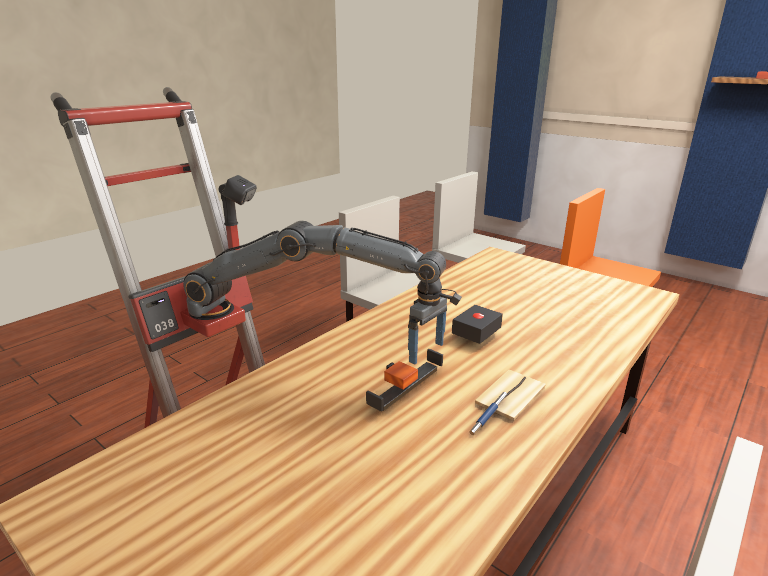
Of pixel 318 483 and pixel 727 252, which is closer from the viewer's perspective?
pixel 318 483

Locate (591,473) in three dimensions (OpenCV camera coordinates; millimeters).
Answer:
(820, 733, 2055)

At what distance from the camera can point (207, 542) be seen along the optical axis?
1.131 m

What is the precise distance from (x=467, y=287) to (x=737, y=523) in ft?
4.939

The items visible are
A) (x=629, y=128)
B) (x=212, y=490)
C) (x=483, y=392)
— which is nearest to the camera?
(x=212, y=490)

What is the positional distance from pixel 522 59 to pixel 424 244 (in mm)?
1838

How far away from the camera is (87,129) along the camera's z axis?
162.2cm

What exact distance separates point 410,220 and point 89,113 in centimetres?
436.2

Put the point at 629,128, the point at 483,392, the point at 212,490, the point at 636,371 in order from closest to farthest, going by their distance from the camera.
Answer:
the point at 212,490, the point at 483,392, the point at 636,371, the point at 629,128

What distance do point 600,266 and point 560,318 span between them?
137.3 cm

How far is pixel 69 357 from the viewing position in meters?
3.190

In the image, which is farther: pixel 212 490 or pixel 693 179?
pixel 693 179

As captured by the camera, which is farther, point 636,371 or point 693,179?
point 693,179

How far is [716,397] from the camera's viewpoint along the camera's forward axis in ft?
9.408

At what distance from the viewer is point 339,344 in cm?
189.6

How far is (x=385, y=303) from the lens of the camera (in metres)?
2.206

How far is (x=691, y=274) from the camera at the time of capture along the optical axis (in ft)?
14.270

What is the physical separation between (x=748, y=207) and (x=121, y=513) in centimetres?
427.0

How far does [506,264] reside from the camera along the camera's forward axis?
2621mm

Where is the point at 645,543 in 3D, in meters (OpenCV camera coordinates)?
(1.011, 0.987, 2.011)

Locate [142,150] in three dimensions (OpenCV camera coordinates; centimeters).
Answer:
(-260.2, -148.1, 560.5)

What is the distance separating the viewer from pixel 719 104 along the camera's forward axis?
3674 mm

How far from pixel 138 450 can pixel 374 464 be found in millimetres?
632
